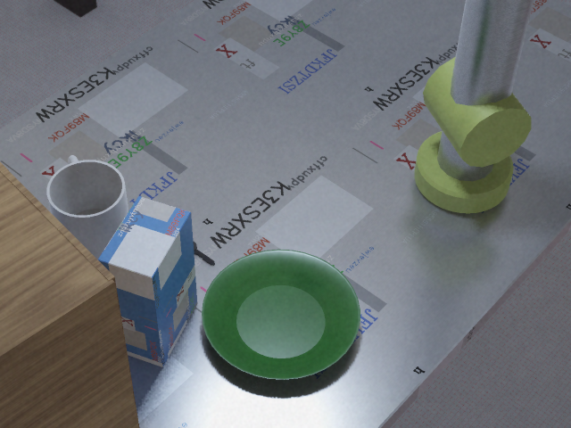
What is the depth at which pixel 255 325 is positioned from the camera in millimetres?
1196

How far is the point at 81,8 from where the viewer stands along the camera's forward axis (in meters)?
2.588

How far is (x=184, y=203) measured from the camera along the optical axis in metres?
1.317

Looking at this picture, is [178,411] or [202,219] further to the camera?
[202,219]

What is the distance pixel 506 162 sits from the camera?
132.6 cm

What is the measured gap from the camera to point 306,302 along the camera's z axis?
3.998 ft

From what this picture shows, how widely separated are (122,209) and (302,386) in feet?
0.943

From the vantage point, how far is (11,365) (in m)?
0.774

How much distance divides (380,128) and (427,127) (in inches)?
2.48

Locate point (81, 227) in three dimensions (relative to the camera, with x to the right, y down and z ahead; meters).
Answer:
(-0.229, 0.015, 1.199)

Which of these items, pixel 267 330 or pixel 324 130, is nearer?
pixel 267 330

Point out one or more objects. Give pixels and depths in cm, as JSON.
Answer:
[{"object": "box", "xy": [153, 277], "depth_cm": 104.5}, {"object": "plate", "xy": [281, 314], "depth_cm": 120.7}]

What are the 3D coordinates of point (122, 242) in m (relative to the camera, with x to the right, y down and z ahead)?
(-0.162, 0.029, 1.067)

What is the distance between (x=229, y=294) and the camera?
1.215 metres

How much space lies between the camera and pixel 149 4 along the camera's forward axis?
8.689 ft

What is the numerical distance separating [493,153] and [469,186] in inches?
2.47

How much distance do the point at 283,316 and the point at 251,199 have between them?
0.184 meters

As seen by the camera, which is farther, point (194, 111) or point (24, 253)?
point (194, 111)
